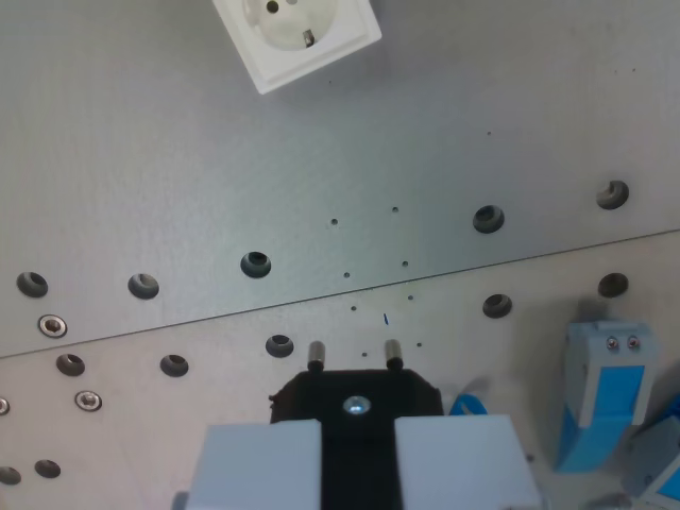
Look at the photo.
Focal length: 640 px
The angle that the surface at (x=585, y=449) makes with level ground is 23 degrees.
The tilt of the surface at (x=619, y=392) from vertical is 88 degrees.
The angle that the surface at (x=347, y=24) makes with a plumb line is 86 degrees.
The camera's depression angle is 63 degrees.
